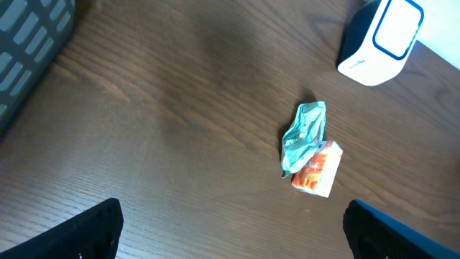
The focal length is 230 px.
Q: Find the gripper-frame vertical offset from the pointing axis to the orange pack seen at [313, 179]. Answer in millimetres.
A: 129 down
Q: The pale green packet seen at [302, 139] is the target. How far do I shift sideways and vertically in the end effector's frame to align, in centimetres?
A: 10.2 to the right, 8.7 down
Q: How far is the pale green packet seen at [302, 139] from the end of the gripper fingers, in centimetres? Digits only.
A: 26.3
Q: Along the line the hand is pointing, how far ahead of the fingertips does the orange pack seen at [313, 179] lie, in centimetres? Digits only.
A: 18.7
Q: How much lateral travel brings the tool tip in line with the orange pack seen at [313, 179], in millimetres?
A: 112 to the right
